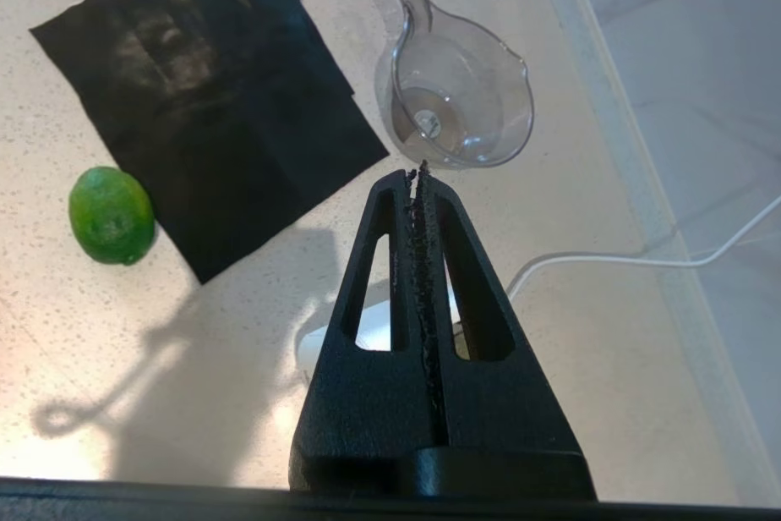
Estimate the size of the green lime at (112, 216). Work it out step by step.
Physical size ≈ 7.6 cm
Opposite edges: (112, 167), (112, 264)
Size in the image = 264 - 167 = 97 px
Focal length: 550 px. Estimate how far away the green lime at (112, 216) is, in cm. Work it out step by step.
Distance = focal length * physical size / size in the image = 550 * 7.6 / 97 = 43.1 cm
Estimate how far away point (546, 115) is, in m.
0.712
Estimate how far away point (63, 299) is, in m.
0.431
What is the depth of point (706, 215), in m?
0.671
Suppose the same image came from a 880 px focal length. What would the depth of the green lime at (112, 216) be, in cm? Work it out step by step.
Distance = focal length * physical size / size in the image = 880 * 7.6 / 97 = 68.9 cm
